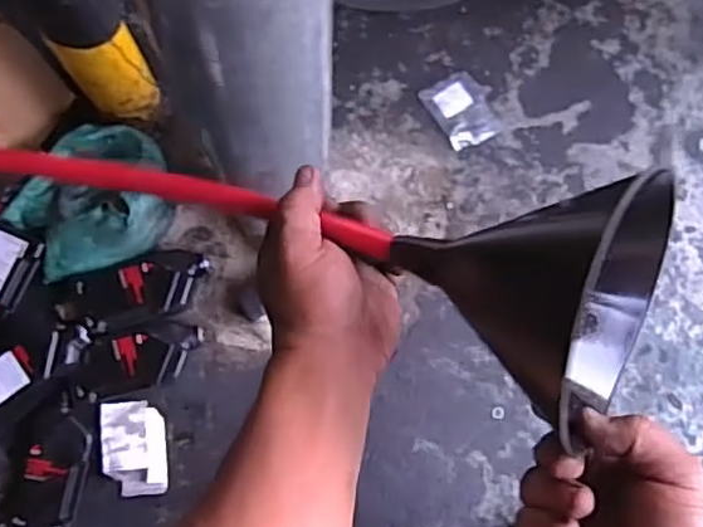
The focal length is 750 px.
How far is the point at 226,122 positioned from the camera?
783 millimetres

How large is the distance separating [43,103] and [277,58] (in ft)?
2.666

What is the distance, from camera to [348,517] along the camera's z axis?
0.394 meters

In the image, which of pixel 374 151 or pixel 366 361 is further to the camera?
pixel 374 151

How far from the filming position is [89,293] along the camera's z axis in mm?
1325

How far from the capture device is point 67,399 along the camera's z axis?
4.068 ft

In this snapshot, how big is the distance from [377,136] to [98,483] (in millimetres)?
786

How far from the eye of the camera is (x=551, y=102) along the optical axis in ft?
4.658

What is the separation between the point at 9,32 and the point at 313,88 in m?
0.611

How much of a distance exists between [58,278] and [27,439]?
280 mm

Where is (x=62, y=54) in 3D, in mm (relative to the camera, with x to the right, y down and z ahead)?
(-422, -303, 1107)

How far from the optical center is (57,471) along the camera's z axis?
121.6 centimetres

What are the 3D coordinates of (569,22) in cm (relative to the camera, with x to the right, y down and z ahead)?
(40.8, -45.1, 143.7)

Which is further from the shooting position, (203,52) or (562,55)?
(562,55)

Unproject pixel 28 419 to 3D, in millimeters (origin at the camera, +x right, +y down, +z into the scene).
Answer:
(-549, 266, 1249)

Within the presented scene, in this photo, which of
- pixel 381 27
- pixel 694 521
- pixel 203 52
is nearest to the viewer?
pixel 694 521

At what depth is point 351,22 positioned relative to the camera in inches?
57.46

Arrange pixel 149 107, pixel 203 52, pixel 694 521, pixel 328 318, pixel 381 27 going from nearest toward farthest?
pixel 694 521
pixel 328 318
pixel 203 52
pixel 149 107
pixel 381 27

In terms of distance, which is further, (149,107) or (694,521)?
(149,107)

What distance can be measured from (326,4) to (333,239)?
0.930ft

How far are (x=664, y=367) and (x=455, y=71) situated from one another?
66.7cm

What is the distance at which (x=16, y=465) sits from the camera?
1.239 meters

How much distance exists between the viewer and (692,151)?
1402 millimetres
